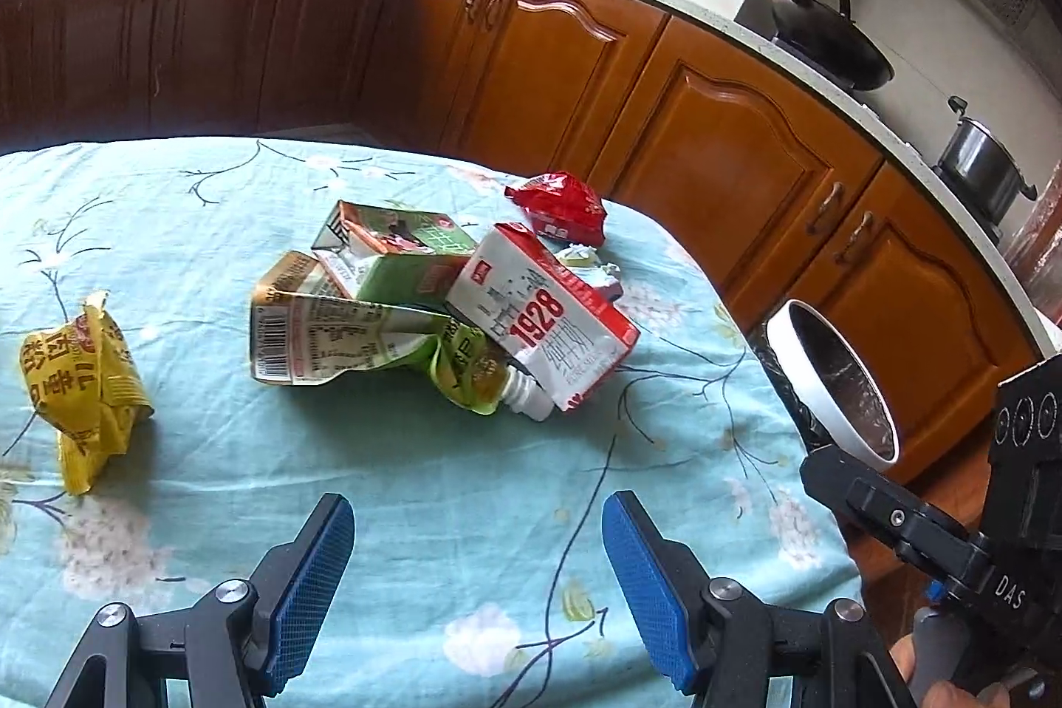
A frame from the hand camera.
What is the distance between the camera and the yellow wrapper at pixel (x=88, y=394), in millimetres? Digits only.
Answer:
126
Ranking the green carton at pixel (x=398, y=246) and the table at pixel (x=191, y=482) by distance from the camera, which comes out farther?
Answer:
green carton
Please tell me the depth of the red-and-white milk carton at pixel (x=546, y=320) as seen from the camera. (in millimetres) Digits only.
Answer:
221
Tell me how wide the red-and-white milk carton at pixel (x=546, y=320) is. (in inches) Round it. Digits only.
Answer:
2
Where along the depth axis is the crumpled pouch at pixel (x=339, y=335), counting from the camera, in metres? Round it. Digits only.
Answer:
0.20
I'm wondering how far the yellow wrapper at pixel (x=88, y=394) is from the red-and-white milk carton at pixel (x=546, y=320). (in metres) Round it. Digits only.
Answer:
0.20
